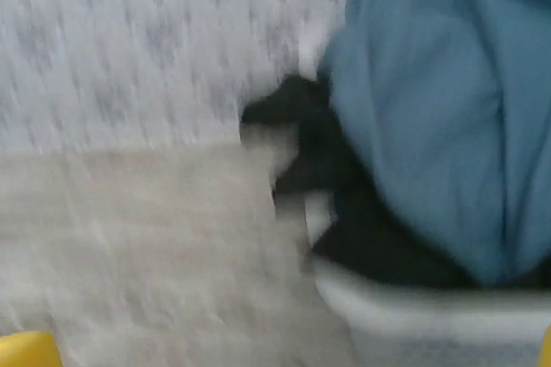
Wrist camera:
1. Would turning the camera to the left make the black t-shirts near column 387, row 241 drift toward the edge of the frame?
Yes
2. Within the frame, could more equal-width items be lined up side by side to the left of the basket near column 481, row 318 than to its right?
Yes
